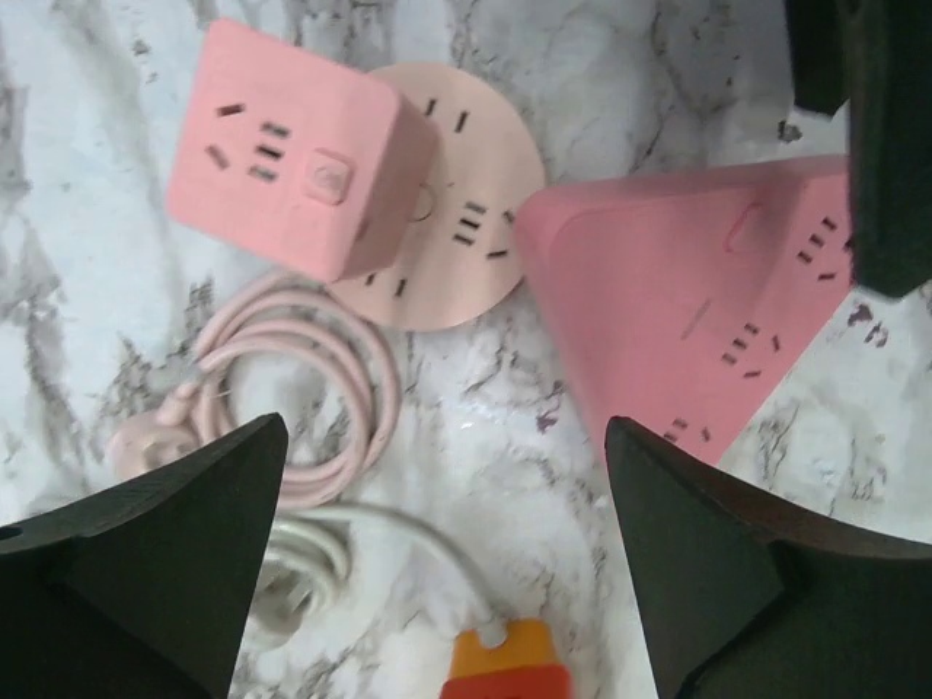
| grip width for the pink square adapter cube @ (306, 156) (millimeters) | 78 |
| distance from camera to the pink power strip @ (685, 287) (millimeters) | 185 |
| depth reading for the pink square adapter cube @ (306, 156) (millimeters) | 163 |
